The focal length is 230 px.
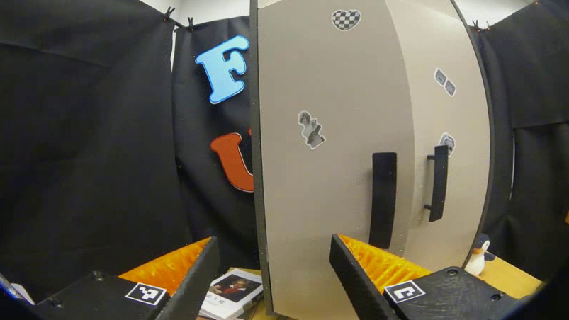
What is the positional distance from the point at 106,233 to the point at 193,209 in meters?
0.506

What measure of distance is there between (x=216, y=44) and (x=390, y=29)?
3.160 ft

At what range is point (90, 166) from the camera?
55.6 centimetres

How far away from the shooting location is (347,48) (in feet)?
0.861

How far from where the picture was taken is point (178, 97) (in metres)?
0.961

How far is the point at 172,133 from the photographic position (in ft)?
3.097

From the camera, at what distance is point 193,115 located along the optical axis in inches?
39.01

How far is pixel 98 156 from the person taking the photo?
586 millimetres

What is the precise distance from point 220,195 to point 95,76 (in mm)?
802

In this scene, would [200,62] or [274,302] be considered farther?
[200,62]

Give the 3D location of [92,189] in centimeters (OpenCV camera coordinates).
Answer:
(-63.8, 13.3, 56.0)

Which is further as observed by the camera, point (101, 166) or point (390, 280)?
point (101, 166)

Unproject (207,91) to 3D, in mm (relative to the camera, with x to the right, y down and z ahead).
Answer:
(-362, -357, 985)

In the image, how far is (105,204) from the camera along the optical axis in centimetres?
60.8

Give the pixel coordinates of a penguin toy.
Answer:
(476, 256)

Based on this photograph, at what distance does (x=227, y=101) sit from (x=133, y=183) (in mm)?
575

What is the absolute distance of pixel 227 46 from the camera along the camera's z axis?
0.928m

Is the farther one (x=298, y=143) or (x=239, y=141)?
(x=239, y=141)
